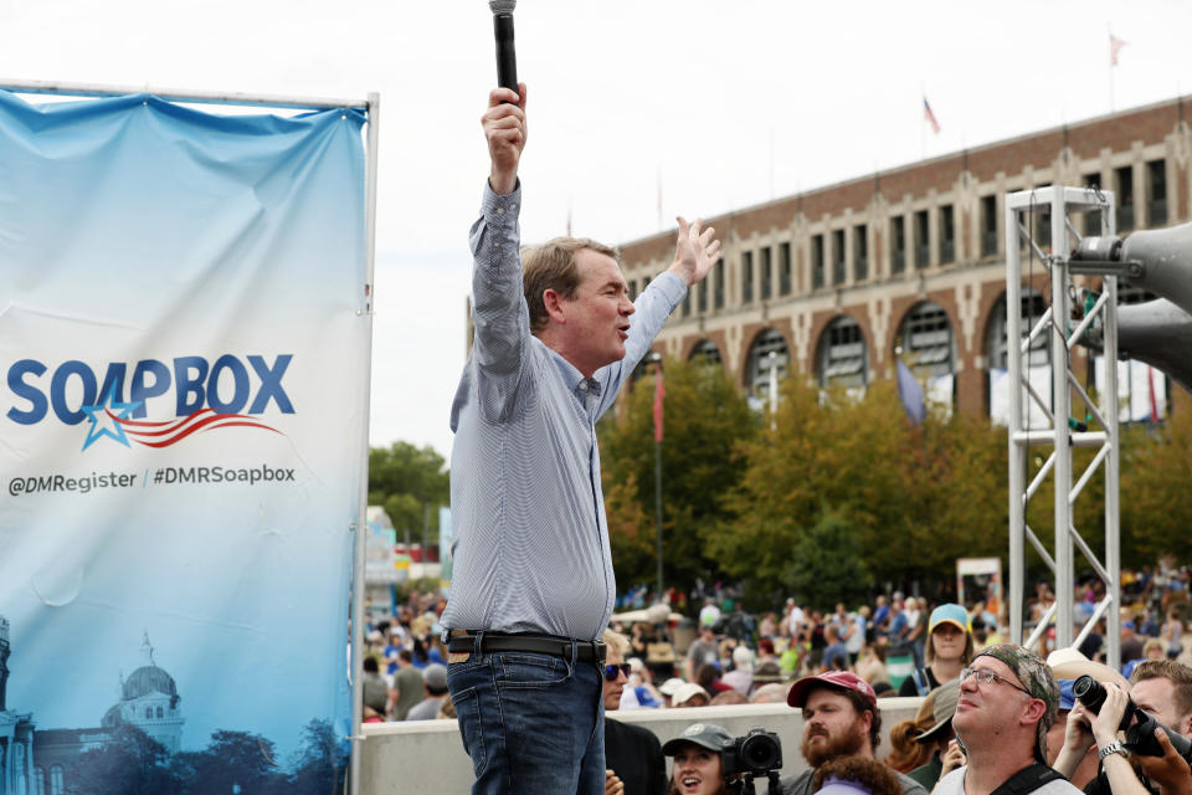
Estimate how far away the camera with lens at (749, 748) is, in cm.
460.2
